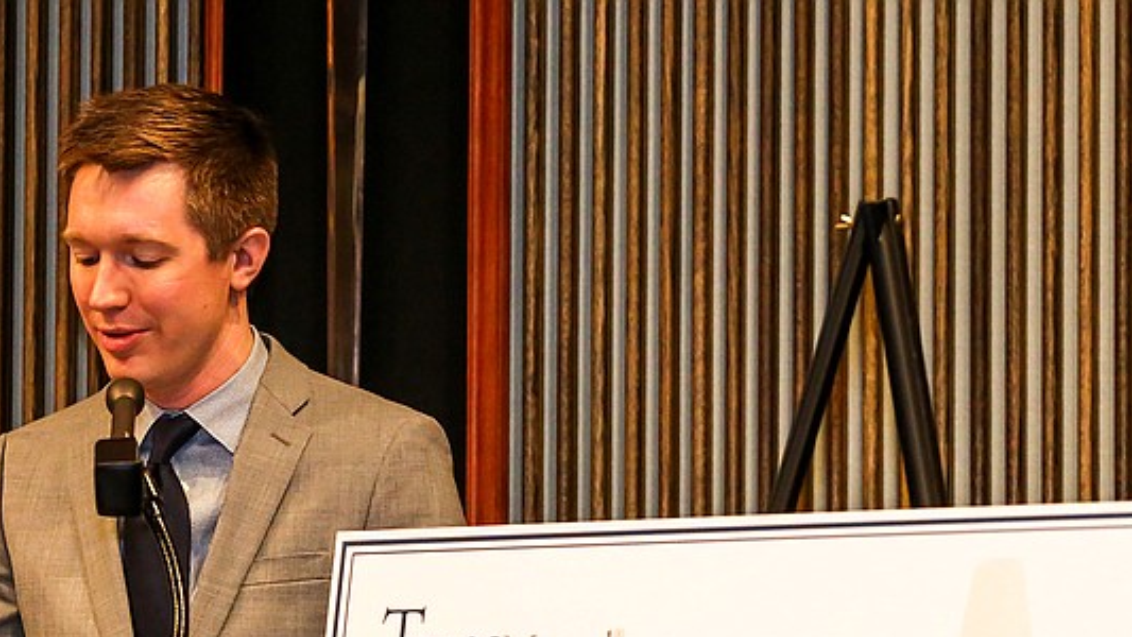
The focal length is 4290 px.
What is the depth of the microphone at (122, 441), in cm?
409.0
